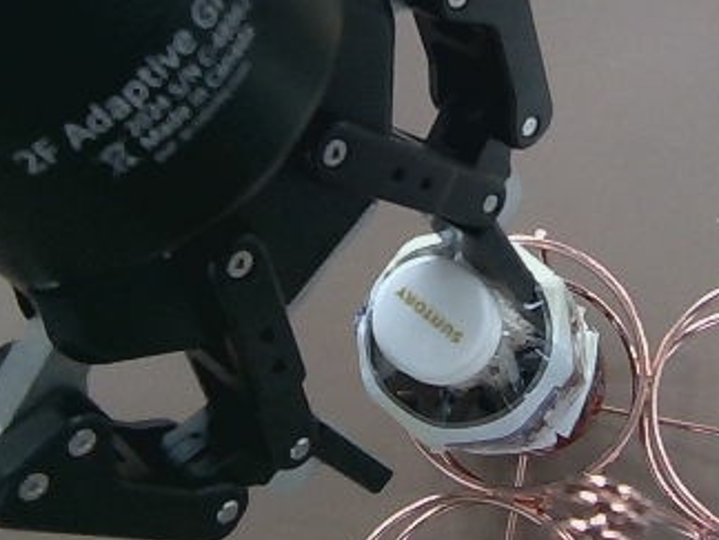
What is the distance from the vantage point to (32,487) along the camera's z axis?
0.172 meters

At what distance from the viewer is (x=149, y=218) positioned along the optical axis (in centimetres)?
14.3

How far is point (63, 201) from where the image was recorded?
0.443ft

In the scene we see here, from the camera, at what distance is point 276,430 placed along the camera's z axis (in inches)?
7.68

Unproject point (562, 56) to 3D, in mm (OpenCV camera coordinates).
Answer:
(97, -102, 484)

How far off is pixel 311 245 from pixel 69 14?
7.8 centimetres

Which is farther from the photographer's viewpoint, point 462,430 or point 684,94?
point 684,94

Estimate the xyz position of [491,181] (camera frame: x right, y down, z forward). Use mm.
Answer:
(29, -19, 224)

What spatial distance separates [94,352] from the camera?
169mm

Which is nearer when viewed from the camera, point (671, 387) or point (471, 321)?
point (471, 321)

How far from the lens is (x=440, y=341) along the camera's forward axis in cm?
28.6

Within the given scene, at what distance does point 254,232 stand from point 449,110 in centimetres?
7.1

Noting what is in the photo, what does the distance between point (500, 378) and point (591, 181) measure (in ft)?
0.669

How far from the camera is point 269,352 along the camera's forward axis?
183 mm

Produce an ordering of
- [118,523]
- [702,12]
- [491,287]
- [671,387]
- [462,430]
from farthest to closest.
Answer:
[702,12] → [671,387] → [462,430] → [491,287] → [118,523]

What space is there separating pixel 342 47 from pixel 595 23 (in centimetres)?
34.8

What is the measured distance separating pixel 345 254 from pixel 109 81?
347 mm

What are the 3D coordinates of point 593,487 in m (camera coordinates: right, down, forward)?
(0.100, 0.093, 0.440)

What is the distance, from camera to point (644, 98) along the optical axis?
479 mm

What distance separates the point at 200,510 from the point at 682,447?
30.3 centimetres

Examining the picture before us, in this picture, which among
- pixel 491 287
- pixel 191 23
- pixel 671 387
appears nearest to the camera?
pixel 191 23

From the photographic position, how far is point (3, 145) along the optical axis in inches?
4.94

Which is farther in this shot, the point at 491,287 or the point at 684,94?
the point at 684,94
